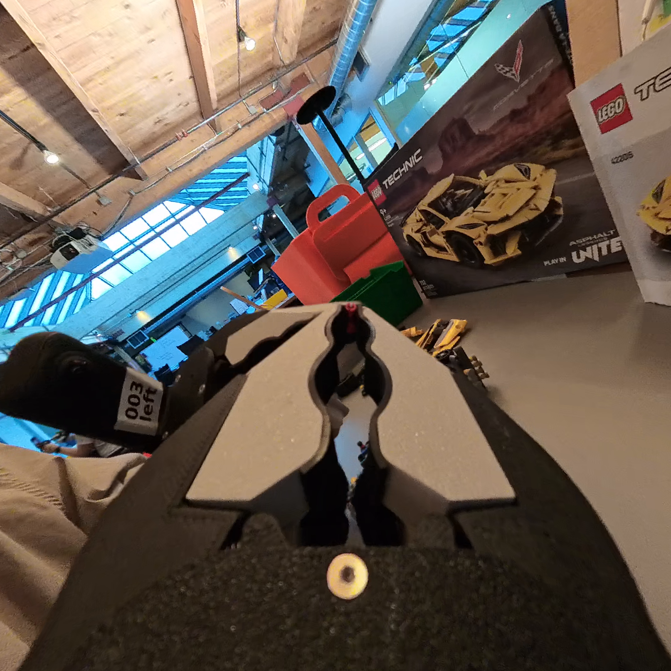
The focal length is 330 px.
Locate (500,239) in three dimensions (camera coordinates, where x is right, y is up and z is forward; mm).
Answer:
(238, 134, 467)

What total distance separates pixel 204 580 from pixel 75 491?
0.43m

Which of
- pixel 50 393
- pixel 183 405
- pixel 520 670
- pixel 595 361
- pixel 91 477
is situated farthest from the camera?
pixel 91 477

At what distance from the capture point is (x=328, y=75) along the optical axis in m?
5.01

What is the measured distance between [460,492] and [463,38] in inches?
249.99

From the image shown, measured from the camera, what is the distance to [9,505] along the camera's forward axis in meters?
0.32

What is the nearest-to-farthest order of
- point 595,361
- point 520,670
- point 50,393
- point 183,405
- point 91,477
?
point 520,670, point 50,393, point 183,405, point 595,361, point 91,477

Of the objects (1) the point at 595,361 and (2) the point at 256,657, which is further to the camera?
(1) the point at 595,361

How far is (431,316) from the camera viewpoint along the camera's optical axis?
60.7 centimetres

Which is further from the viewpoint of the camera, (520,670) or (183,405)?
(183,405)

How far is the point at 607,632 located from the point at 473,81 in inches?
19.09

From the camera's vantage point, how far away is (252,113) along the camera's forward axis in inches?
194.73

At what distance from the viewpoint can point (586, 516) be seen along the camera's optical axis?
57mm

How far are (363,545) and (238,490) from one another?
24.8 centimetres

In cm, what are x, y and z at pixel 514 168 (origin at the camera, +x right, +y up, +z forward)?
(21.7, 19.8, 39.7)

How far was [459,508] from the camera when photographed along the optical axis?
0.06 meters

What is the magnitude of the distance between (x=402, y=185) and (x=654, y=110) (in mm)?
381

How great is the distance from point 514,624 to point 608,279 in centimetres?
43.1

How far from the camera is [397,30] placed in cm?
439.2

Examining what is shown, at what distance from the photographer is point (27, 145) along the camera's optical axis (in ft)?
11.73

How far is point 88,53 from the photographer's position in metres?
3.13

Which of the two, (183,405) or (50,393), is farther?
(183,405)

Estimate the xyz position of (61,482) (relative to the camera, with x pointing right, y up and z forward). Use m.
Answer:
(-0.290, -0.159, 0.372)
